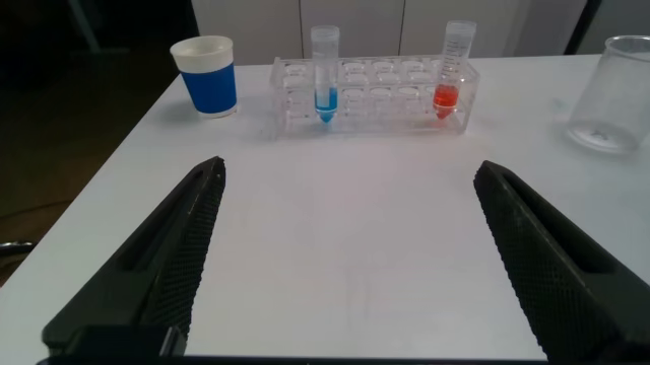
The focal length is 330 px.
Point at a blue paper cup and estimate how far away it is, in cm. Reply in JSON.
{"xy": [210, 65], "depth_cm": 40.6}
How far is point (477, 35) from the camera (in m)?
1.107
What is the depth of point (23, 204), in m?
1.469
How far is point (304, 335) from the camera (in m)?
0.227
